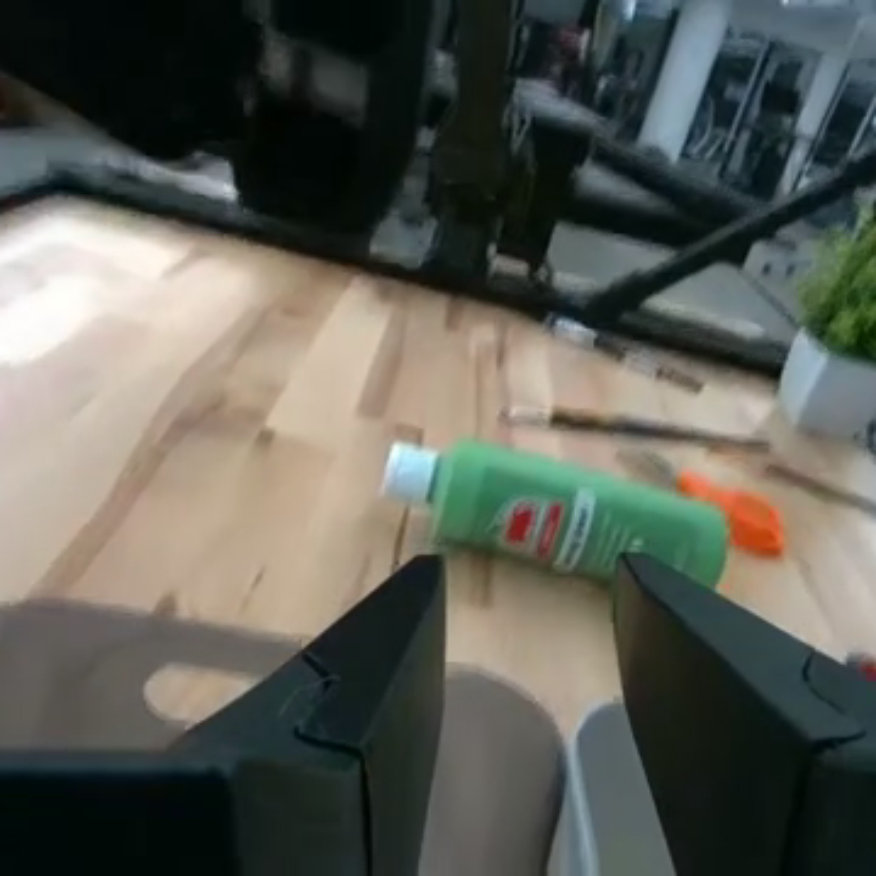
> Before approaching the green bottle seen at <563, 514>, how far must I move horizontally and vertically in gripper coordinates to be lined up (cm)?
The gripper should go 3.4 centimeters right and 9.5 centimeters down.
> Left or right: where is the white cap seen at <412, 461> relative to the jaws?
Left for the white cap seen at <412, 461>.
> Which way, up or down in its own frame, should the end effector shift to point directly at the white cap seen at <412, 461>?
In the end effector's frame, the vertical direction toward the white cap seen at <412, 461> is down.
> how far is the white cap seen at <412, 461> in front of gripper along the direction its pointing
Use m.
0.248 meters or so.
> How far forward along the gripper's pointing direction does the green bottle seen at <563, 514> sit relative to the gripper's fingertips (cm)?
Roughly 22.8 centimeters ahead of the tips.
